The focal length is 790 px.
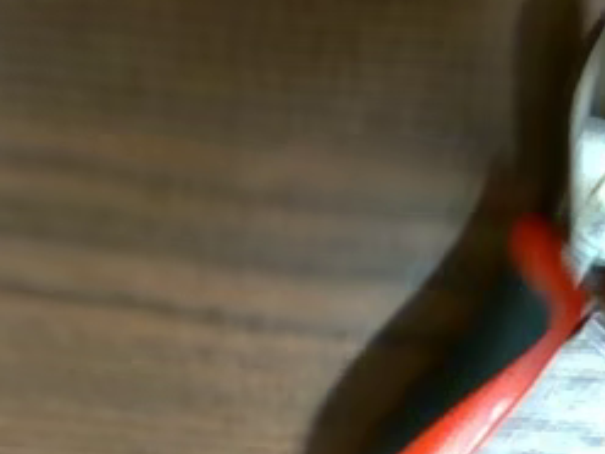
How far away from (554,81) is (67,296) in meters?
0.074

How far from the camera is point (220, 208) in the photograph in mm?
110

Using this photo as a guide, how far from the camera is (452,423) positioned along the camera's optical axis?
0.382 ft

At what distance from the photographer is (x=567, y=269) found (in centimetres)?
10.5

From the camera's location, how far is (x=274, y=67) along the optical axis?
0.102 m

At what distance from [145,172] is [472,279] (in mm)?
48

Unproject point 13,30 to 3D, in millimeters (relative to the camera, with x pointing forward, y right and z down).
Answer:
(101, -37, -25)

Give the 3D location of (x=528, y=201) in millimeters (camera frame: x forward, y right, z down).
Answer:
(108, 30, -3)

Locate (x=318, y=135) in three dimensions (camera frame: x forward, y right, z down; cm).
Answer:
(10.6, 0.2, -1.2)

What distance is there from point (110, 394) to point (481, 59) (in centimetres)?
7.4

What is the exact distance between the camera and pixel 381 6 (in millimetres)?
99

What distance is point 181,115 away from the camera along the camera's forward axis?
0.344ft

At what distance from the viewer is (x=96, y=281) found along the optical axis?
0.115 m

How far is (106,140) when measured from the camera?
0.107 meters

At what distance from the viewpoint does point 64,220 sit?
4.38 inches

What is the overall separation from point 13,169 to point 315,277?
4.5cm

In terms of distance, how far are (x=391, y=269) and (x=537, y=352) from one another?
0.023 m
